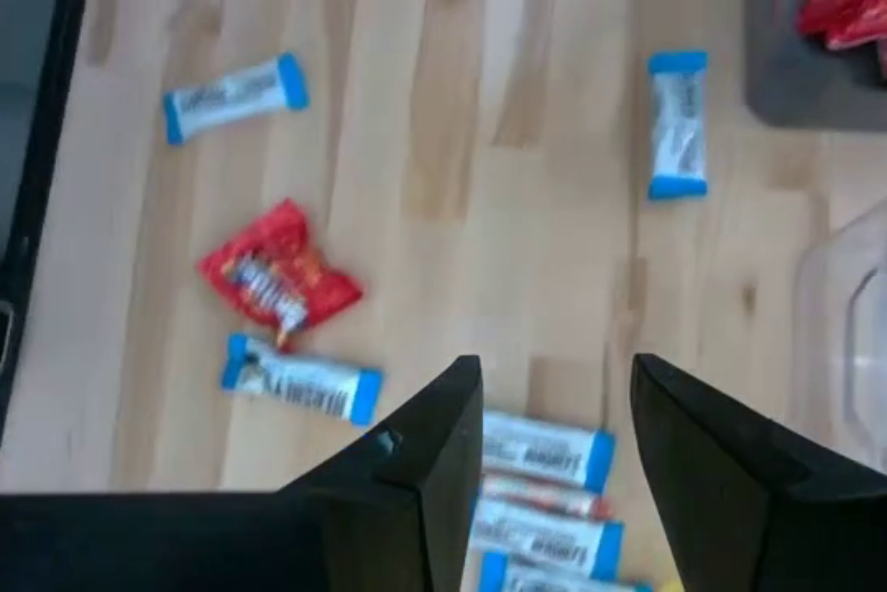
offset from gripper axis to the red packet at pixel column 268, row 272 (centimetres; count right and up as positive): -16.0, -4.4
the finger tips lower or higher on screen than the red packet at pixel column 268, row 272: lower
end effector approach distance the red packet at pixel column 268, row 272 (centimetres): 20.3
